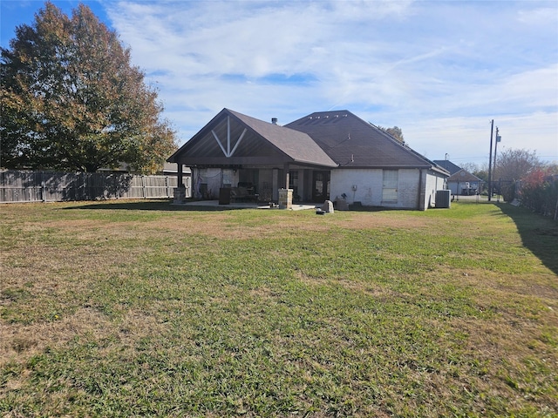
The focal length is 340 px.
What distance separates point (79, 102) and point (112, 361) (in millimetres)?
23279

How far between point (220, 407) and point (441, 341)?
2.17 metres

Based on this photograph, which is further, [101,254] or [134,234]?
[134,234]

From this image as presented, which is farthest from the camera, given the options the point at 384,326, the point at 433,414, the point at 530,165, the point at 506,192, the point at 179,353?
the point at 530,165

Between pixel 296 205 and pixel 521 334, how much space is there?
14.7m

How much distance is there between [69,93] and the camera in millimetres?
21500

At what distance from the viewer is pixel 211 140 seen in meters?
19.2

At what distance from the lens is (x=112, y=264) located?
575 cm

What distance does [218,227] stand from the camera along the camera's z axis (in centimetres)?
1012

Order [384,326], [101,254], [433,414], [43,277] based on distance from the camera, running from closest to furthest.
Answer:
[433,414] < [384,326] < [43,277] < [101,254]

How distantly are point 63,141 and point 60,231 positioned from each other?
14.4 m

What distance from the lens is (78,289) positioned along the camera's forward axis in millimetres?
4496

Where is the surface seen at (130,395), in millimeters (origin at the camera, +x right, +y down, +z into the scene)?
(-1063, 1337, 2418)

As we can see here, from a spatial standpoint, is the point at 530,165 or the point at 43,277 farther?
the point at 530,165

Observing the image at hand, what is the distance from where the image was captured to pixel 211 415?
2244 mm

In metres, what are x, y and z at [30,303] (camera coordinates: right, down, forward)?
(-2.94, 1.12, 4.01)

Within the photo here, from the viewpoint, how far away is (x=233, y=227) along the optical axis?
10.1 metres

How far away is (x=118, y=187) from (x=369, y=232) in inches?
786

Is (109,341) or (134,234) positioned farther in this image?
(134,234)

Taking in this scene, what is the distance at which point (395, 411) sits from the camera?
231cm

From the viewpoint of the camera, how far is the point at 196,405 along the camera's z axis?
233 cm

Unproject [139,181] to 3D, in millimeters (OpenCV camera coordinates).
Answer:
(-10421, -2058, 25344)

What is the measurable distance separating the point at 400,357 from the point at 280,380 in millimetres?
1103
